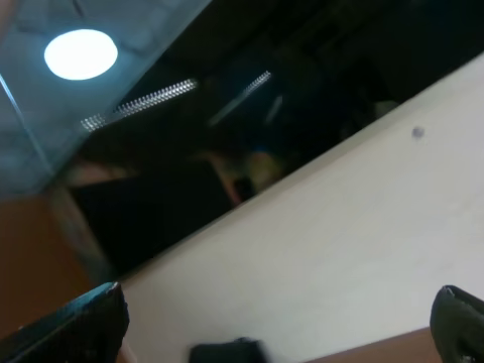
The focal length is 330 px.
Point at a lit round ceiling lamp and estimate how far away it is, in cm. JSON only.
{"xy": [80, 52], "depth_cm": 112.4}
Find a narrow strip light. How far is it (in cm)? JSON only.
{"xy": [140, 104], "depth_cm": 168.5}
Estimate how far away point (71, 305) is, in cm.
7.6
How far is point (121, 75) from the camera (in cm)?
172.6
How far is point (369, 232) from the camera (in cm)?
64.7
